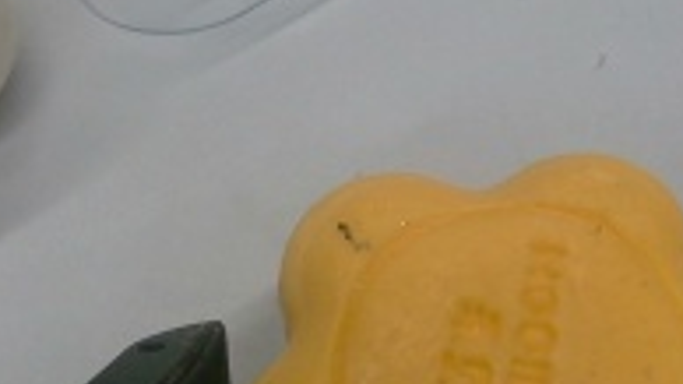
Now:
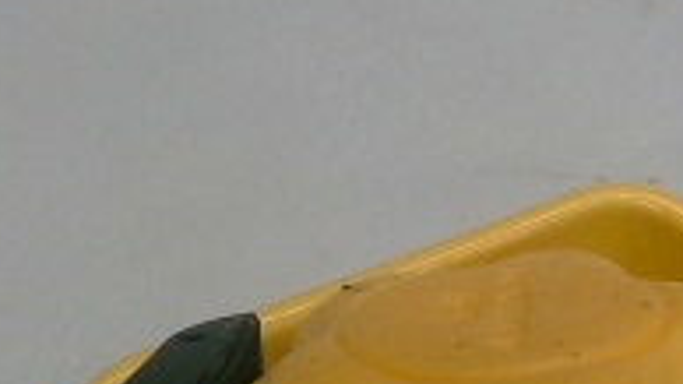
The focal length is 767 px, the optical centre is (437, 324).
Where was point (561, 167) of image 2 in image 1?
out of view
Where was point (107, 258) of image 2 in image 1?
out of view
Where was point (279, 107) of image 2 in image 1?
out of view
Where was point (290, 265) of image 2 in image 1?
out of view
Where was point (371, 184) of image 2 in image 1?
out of view
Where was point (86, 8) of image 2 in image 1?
out of view
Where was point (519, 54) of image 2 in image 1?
out of view
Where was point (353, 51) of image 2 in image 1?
out of view
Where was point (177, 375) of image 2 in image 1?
on the gripper
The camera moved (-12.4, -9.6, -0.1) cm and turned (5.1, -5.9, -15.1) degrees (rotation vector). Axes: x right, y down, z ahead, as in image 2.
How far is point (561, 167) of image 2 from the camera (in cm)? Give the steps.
In image 1: out of view, so can't triangulate
Estimated depth ≈ 20.2 cm
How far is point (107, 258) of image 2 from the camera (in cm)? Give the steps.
In image 1: out of view, so can't triangulate
Estimated depth ≈ 18.5 cm
